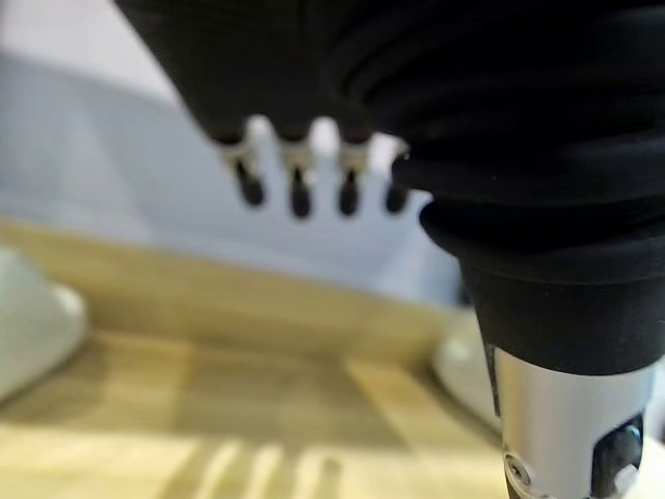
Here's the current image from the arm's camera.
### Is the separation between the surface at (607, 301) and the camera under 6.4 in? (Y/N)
Y

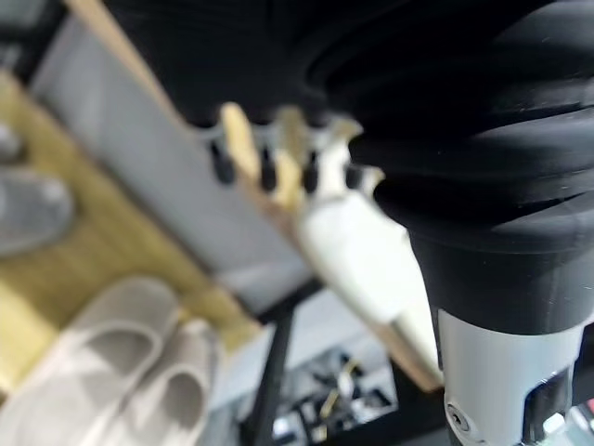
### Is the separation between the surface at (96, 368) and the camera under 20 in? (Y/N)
Y

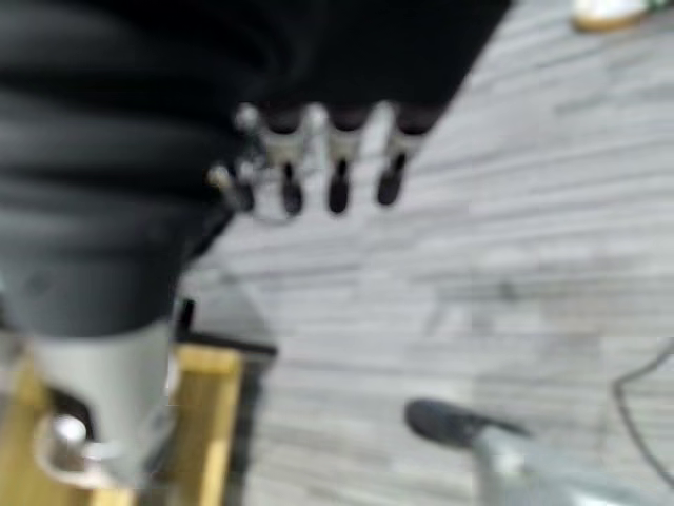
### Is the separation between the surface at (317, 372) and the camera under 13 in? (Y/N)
N

